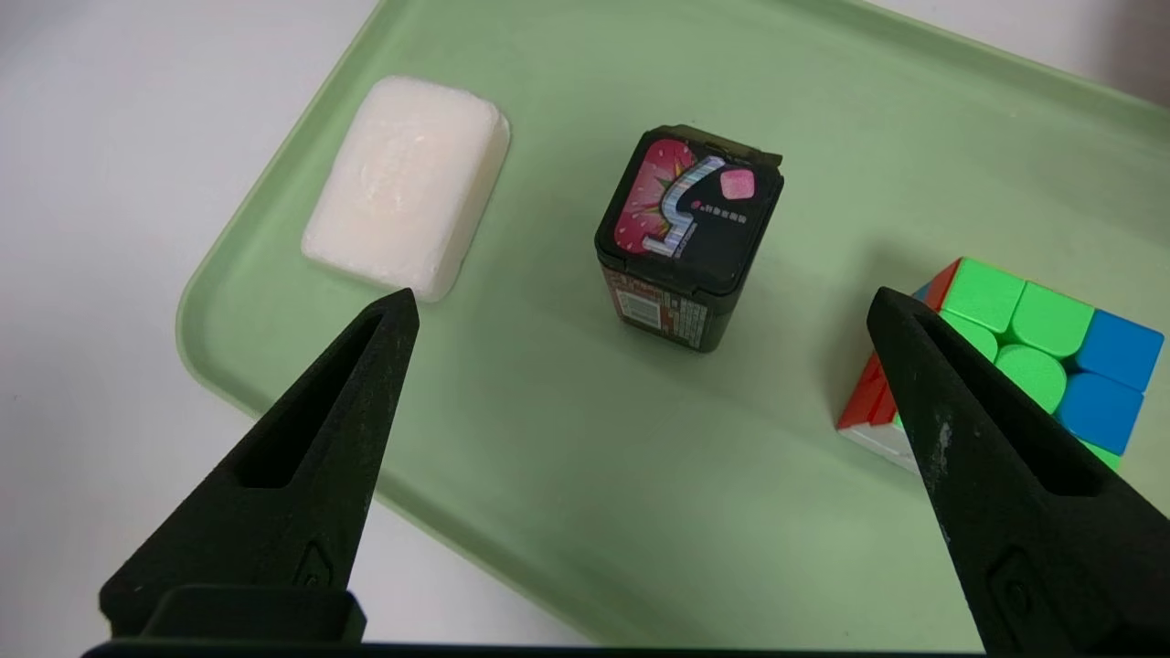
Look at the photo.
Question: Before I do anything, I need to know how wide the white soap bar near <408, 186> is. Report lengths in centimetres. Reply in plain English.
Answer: In reality, the white soap bar near <408, 186> is 6 centimetres wide.

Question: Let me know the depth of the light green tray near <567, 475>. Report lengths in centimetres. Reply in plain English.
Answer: Looking through the camera, the light green tray near <567, 475> is about 23 centimetres away.

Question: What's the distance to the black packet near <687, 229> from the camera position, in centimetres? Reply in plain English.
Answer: The distance between the lens and the black packet near <687, 229> is 16 centimetres.

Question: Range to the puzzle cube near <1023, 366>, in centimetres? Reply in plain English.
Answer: From the viewpoint of this photo, the puzzle cube near <1023, 366> is 16 centimetres away.

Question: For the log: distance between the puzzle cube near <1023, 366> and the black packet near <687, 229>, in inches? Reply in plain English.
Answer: Going straight from the puzzle cube near <1023, 366> to the black packet near <687, 229> covers 4 inches.

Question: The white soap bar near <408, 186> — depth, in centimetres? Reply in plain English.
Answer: From the viewpoint of this photo, the white soap bar near <408, 186> is 23 centimetres away.

